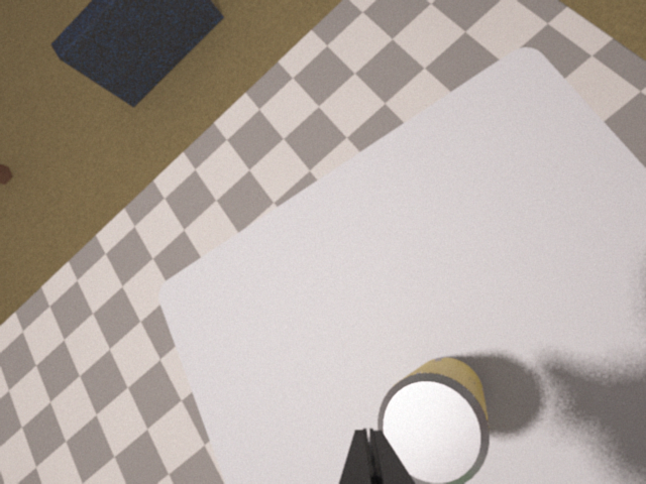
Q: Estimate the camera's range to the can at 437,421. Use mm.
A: About 202 mm from the camera.
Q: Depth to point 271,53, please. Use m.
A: The depth is 1.554 m.
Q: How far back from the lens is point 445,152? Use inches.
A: About 14.3 in.
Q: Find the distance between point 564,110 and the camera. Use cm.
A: Roughly 33.7 cm.
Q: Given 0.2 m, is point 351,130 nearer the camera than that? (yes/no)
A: No
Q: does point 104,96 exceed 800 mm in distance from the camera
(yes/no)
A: Yes
